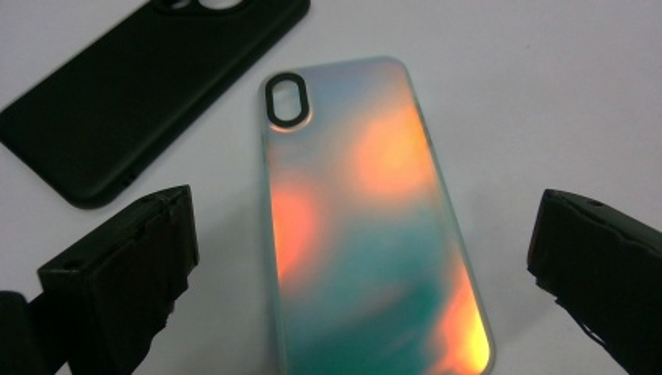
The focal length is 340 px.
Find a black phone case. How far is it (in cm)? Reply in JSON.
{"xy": [96, 121], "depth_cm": 15.8}
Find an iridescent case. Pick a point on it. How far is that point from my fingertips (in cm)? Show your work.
Where the fingertips would meet: at (359, 210), depth ≈ 11.4 cm
Iridescent case: at (380, 311), depth ≈ 12.5 cm
Forward = object depth − fingertip depth = 12.5 − 11.4 = 1.1 cm
Right of the fingertips ≈ 0.8 cm
Down from the fingertips ≈ 3.8 cm
Distance = √(forward² + right² + down²) = √(1.1² + 0.8² + 3.8²) = 4.0 cm
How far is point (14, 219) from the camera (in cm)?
14.9
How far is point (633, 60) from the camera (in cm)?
17.5
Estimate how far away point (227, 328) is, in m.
0.128
